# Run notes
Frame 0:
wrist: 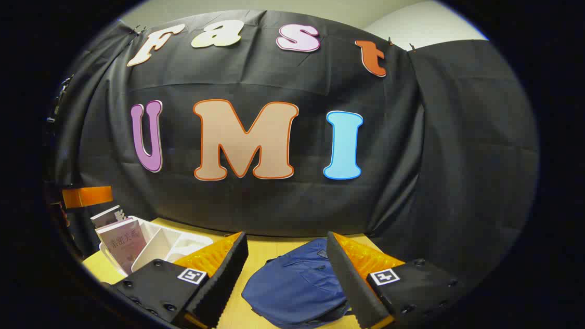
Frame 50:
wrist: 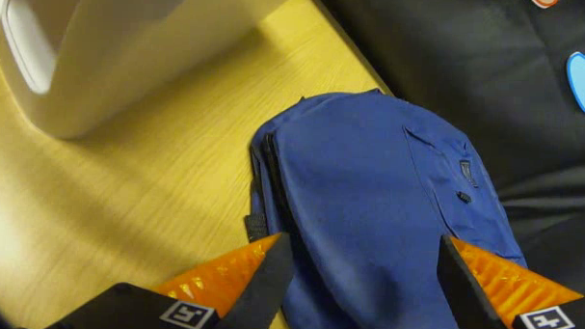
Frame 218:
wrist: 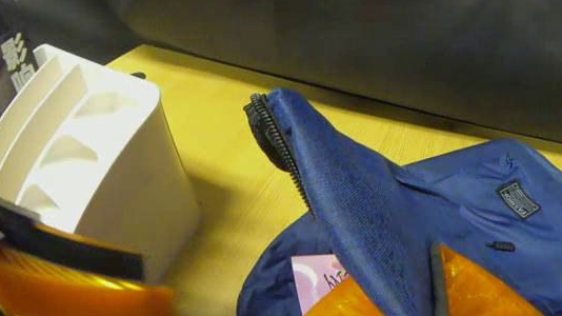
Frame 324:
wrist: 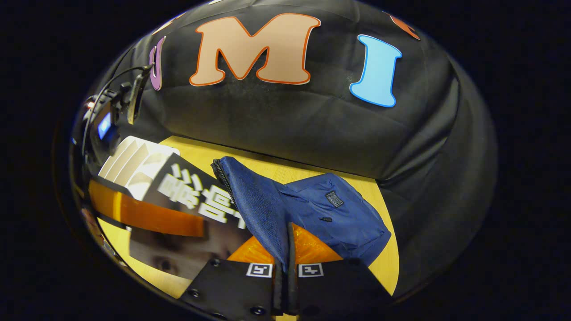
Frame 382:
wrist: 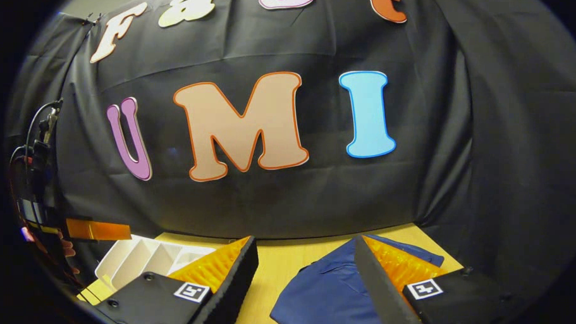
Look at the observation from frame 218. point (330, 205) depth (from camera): 5.1 inches
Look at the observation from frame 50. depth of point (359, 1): 18.5 inches
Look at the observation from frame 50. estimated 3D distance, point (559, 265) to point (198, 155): 34.4 inches
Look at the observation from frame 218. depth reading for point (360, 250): 4.6 inches
